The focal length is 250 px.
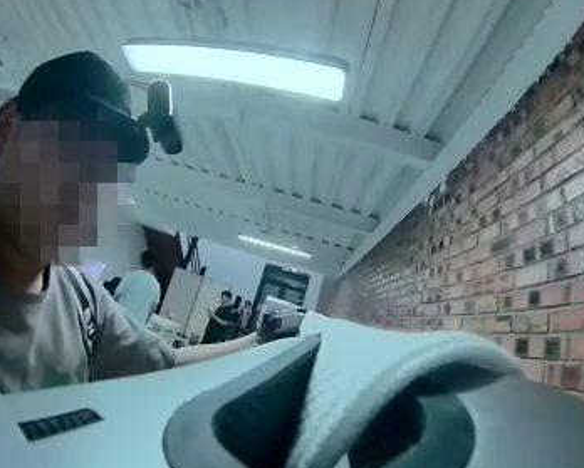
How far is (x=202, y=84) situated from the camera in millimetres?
1659

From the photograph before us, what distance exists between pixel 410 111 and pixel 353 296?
6.922 ft

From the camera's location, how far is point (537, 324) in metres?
0.429

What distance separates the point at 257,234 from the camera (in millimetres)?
4320

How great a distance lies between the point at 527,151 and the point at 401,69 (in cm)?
85.7

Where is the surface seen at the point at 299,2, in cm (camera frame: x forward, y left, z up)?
(95.3, -0.6, 111.1)

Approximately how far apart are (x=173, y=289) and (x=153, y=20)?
6.180m

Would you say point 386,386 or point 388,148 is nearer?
point 386,386

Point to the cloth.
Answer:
[328,425]

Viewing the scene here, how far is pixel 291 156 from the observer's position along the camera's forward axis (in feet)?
7.403

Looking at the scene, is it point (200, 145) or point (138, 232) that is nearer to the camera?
point (200, 145)

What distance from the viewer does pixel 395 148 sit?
148.3 centimetres

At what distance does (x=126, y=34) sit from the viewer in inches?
52.71

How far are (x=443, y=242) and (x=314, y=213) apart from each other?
2.009 meters

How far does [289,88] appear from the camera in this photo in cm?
101.0

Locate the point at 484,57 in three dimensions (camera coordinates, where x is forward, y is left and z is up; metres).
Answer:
(0.858, -0.916, 0.850)

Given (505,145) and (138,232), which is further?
(138,232)

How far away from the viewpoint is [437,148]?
1.465 m
